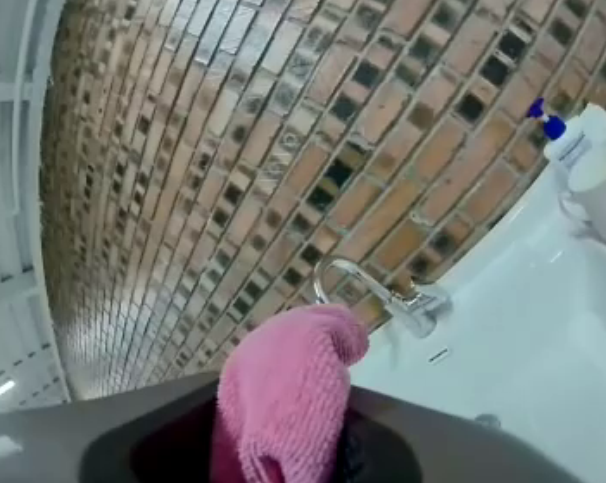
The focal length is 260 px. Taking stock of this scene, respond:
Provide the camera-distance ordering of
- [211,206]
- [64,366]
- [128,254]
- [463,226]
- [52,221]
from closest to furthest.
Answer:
[463,226] → [211,206] → [128,254] → [52,221] → [64,366]

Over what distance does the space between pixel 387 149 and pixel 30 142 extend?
1729 mm

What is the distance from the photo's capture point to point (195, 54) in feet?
1.708

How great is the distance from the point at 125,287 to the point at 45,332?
2.942m

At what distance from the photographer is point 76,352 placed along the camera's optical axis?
167.2 centimetres

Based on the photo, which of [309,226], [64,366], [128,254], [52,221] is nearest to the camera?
[309,226]

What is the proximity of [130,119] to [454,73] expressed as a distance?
0.829m

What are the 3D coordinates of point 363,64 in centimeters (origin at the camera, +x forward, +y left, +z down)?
(43.4, -12.0, -32.3)

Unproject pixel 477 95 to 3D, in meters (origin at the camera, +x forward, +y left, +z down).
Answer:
(0.390, -0.308, -0.247)

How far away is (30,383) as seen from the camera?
7.581ft

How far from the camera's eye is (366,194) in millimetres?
515

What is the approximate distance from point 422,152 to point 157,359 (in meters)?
1.282

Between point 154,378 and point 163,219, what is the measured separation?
954mm

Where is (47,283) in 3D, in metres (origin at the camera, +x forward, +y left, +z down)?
(1.422, 1.935, 0.327)

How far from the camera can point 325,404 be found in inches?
3.02

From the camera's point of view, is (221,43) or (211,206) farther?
(211,206)

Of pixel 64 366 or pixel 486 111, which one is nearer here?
pixel 486 111

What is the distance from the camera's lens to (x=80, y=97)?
27.26 inches

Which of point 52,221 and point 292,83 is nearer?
point 292,83

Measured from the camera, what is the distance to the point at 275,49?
0.470m

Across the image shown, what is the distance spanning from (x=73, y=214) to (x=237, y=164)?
0.978 meters

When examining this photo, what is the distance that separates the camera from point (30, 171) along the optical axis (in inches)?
39.38

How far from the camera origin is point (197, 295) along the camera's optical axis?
782mm
